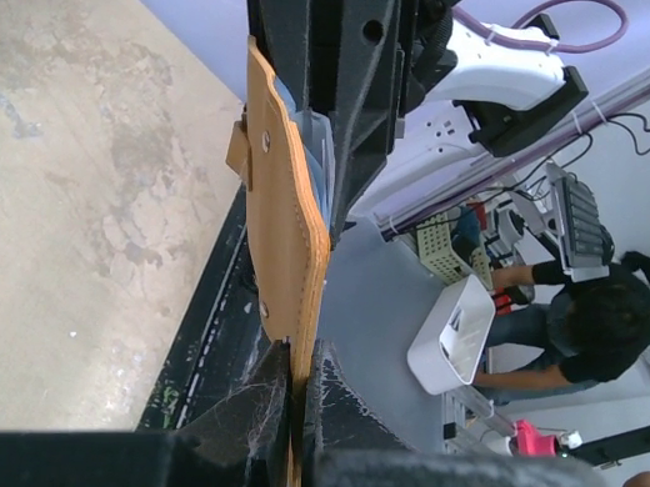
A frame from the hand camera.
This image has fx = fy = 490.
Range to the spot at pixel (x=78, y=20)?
~65.3 cm.
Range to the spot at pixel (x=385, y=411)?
~77.5 cm.
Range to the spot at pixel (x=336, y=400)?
~9.3 cm.
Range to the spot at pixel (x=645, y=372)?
~237.5 cm.
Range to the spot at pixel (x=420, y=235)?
~112.8 cm.
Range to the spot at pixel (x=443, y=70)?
~34.8 cm.
